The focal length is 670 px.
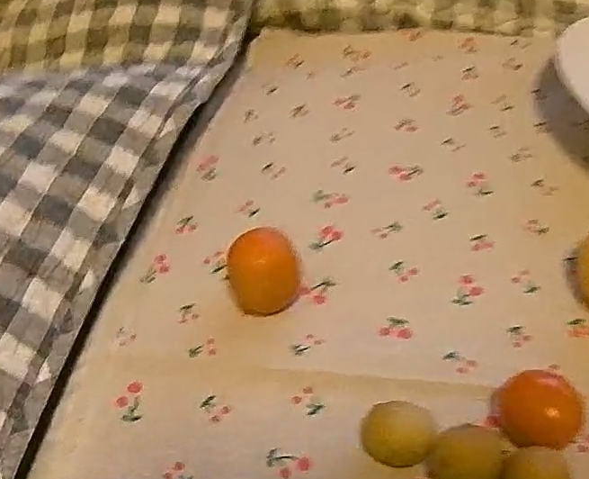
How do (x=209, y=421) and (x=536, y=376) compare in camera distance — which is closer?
(x=536, y=376)

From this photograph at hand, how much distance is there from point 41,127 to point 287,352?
18.4cm

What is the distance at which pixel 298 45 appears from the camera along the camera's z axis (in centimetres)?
48.6

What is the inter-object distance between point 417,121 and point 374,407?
0.708ft

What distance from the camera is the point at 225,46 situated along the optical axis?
0.432 metres

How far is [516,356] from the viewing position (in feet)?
0.931

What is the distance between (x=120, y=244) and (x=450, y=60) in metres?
0.264

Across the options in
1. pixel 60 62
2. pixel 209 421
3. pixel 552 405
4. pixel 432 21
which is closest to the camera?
pixel 552 405

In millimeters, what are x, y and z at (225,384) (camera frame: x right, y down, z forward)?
(-31, 63, 287)

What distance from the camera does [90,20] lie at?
44.8 centimetres

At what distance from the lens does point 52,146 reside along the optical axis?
1.111 ft

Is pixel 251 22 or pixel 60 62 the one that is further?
pixel 251 22

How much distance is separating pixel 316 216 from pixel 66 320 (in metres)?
0.141

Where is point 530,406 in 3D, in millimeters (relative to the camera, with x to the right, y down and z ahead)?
(91, 63, 241)

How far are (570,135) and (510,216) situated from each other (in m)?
0.092

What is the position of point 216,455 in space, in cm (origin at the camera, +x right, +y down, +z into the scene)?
(-3.3, 8.7, 26.3)

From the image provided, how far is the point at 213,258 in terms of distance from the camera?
13.50 inches

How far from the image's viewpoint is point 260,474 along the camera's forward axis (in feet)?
0.836

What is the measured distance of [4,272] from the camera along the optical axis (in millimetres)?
286

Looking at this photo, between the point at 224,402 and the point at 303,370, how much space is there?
37 mm

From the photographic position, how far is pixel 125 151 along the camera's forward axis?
349mm

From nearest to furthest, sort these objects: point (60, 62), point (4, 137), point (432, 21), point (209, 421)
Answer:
point (209, 421) < point (4, 137) < point (60, 62) < point (432, 21)

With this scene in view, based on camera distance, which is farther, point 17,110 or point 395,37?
point 395,37
